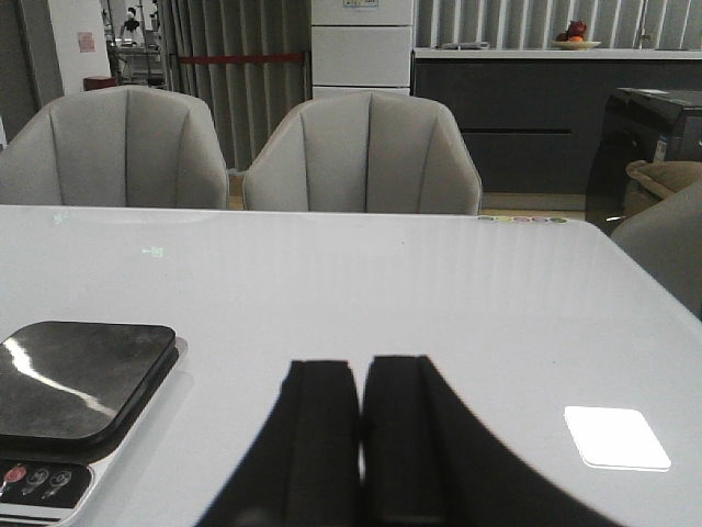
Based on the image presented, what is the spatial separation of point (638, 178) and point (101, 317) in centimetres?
153.4

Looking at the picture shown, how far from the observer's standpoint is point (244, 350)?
0.504 metres

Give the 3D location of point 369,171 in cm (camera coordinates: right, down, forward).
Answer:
(4.7, -17.3, 118.3)

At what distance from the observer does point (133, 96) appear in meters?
1.202

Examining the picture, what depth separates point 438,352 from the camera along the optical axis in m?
0.504

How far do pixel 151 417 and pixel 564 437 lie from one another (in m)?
0.309

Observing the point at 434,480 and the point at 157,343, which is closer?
the point at 434,480

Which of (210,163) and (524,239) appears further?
(210,163)

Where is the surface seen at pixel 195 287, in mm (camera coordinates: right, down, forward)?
(-178, 43, 633)

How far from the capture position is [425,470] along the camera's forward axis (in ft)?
0.285

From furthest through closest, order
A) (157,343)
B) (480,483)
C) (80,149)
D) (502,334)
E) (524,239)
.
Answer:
(80,149), (524,239), (502,334), (157,343), (480,483)

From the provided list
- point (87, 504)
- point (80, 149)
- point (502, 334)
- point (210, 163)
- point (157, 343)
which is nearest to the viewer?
point (87, 504)

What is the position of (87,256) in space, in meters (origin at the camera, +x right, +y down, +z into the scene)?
(-0.344, 0.007, 0.718)

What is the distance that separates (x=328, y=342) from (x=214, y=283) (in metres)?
0.190

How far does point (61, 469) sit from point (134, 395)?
0.063m

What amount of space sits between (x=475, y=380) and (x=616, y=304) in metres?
0.236

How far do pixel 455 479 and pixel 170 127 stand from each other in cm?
119.6

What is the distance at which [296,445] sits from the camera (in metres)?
0.089

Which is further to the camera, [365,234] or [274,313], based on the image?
[365,234]

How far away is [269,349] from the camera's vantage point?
50.7 centimetres

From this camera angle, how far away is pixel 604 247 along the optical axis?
29.83 inches

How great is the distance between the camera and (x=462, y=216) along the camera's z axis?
875mm

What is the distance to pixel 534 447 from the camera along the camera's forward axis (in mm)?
392
